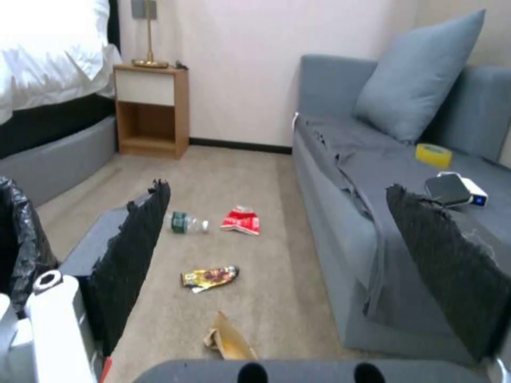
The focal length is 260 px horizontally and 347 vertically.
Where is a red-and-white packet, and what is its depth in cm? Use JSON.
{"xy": [242, 218], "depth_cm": 116.9}
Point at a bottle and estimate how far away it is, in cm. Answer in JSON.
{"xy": [181, 222], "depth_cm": 107.4}
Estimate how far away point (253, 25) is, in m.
1.86
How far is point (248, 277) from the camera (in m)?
0.92
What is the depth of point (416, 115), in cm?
119.4
